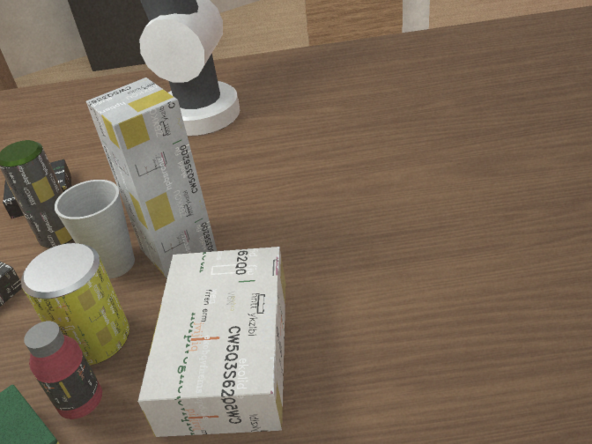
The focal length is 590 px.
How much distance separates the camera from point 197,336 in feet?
1.80

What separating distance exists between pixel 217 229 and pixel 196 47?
0.910 ft

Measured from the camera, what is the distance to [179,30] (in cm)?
83.4

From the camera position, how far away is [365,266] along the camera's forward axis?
0.68 meters

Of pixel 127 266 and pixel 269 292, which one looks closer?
pixel 269 292

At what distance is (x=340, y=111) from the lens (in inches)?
37.45

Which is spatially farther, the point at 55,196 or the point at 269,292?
the point at 55,196

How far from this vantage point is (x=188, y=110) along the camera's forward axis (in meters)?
0.93

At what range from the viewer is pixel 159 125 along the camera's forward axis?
59.3cm

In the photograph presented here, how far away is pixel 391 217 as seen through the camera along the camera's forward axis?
2.427 ft

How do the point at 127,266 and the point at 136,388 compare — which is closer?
the point at 136,388

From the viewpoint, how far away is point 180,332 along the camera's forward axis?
21.86 inches

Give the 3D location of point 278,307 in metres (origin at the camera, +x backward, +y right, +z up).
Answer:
(-0.582, -0.017, -0.083)

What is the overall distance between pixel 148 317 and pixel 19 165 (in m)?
0.23

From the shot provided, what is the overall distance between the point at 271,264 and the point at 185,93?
417mm

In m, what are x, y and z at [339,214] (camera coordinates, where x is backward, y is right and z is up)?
(-0.754, 0.055, 0.009)

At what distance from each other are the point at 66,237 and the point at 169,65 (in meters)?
0.29

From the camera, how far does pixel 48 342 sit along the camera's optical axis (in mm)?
510

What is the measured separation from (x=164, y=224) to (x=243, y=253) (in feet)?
0.32

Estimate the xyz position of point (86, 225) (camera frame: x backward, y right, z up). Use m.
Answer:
(-0.642, -0.226, -0.003)

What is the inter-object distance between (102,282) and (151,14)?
0.45 m
